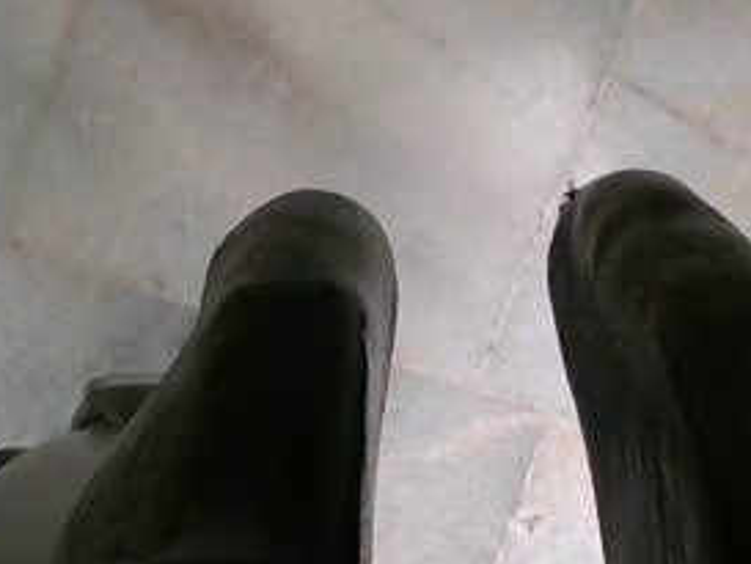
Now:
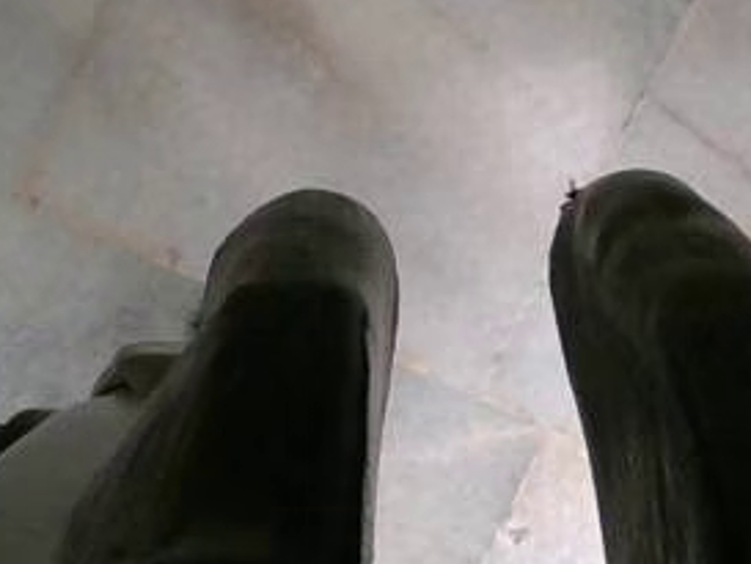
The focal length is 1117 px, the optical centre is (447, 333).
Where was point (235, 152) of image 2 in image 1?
[209, 175]
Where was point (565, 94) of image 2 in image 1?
[529, 82]
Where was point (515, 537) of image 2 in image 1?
[529, 525]
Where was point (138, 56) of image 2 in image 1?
[104, 91]
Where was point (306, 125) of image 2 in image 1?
[276, 140]
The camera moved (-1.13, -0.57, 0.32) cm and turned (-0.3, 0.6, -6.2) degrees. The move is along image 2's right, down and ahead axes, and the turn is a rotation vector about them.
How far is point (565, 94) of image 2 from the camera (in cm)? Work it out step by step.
In image 1: (529, 82)
Lens distortion: small
Without the rotation = (529, 82) rotated by (0.3, -0.6, 6.2) degrees = (544, 86)
Disparity in x = 544 - 565 = -21 px
Pixels from centre = 544 - 447 = 97 px
Depth = (focal length * move right - pixels from centre * move ahead) / disparity = (1117 * (-1.13) - 97 * 0.32) / (-21) = (-1262.21 - 31.04) / (-21) = -1293.25 / (-21) = 61.6 cm
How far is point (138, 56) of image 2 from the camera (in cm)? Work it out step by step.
In image 1: (104, 91)
Lens distortion: small
Without the rotation = (104, 91) rotated by (0.3, -0.6, 6.2) degrees = (119, 48)
Disparity in x = 119 - 138 = -19 px
Pixels from centre = 119 - 447 = -328 px
Depth = (focal length * move right - pixels from centre * move ahead) / disparity = (1117 * (-1.13) - (-328) * 0.32) / (-19) = (-1262.21 - (-104.96)) / (-19) = -1157.25 / (-19) = 60.9 cm
